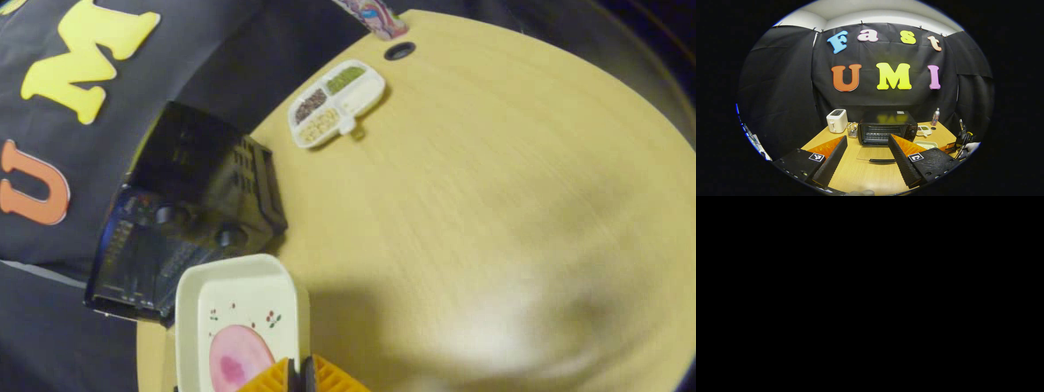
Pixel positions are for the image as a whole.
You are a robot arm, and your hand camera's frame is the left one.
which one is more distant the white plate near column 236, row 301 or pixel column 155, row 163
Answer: Pixel column 155, row 163.
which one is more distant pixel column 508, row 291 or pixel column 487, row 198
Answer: Pixel column 487, row 198.
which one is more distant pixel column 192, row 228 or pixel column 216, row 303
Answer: Pixel column 192, row 228.
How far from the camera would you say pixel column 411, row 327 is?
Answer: Roughly 7.1 in.
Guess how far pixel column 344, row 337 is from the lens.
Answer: Roughly 8.1 in.
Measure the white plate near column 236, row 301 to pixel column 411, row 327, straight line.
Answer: Roughly 5.1 in.
